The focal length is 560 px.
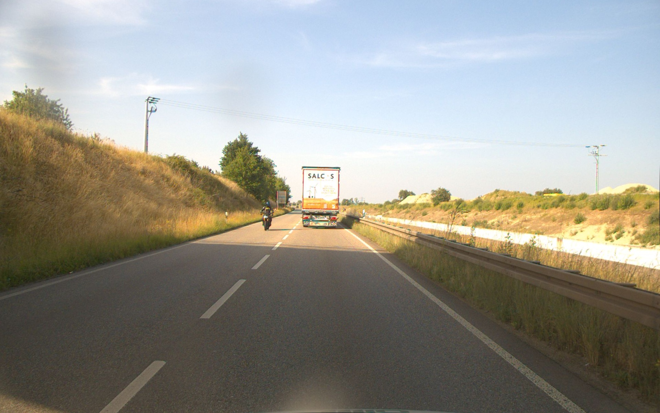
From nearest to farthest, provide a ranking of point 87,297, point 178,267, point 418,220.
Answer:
point 87,297
point 178,267
point 418,220

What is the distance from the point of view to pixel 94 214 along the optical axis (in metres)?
22.1

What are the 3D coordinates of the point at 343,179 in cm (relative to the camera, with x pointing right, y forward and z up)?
(51, 3693, 148)

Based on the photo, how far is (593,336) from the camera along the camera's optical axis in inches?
227

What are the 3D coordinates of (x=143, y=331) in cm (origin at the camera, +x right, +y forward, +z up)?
(-234, 677, -149)

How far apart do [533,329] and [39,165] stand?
24153 millimetres

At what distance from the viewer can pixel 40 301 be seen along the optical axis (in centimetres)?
886

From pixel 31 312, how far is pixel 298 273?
6.07 m

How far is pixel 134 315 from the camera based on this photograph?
7787 mm

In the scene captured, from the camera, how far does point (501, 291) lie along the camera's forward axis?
332 inches

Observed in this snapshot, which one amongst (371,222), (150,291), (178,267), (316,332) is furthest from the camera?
(371,222)

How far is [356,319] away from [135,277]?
629cm

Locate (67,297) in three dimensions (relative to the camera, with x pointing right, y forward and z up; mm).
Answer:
(-4486, 9297, -1508)

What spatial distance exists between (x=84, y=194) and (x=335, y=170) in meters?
16.8

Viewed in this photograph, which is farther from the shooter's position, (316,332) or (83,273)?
(83,273)

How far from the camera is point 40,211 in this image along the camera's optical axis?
62.3ft

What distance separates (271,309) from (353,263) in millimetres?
7276

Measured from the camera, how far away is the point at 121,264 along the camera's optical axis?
47.9 feet

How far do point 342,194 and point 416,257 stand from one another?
22410 millimetres

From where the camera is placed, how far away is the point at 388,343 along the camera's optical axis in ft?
20.7

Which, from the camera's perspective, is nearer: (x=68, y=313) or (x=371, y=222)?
(x=68, y=313)

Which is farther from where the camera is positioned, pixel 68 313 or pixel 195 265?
pixel 195 265

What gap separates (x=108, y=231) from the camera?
19302mm
